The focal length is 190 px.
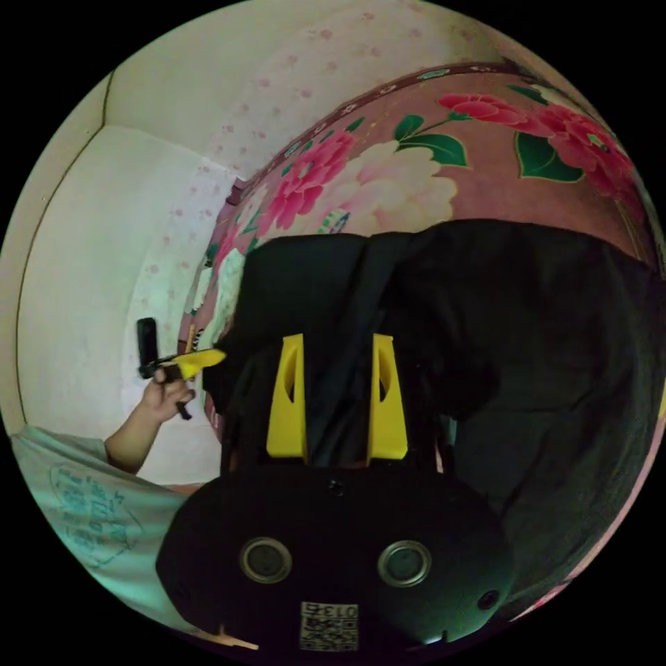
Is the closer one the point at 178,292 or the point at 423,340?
the point at 423,340

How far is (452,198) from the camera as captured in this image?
0.226m

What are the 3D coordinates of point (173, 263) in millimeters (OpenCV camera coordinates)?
(-1366, -636, 1241)

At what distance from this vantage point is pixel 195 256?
1.362 m

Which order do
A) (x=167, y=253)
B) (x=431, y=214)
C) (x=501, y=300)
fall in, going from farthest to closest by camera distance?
(x=167, y=253) > (x=431, y=214) > (x=501, y=300)

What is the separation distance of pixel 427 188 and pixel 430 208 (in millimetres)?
54

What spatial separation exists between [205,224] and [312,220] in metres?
1.575

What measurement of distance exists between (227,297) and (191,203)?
1.394m

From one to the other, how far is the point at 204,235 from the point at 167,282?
52.1 cm

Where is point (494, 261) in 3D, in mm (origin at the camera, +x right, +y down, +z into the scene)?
(175, -84, 160)

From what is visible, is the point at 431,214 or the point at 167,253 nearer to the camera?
the point at 431,214

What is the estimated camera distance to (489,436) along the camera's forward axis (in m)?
0.139

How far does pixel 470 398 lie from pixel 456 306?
95 mm

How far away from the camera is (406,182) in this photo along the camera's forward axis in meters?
0.289

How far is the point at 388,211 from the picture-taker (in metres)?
0.305

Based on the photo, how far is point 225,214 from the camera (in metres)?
1.439

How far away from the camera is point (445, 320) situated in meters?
0.188

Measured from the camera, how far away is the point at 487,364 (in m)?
0.152

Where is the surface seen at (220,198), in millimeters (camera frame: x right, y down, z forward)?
(-1070, -1311, 1356)

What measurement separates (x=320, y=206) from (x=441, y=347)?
19.22 inches

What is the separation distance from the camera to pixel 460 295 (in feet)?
0.600

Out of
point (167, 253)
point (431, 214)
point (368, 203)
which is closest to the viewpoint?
point (431, 214)

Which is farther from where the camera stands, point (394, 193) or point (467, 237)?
point (394, 193)
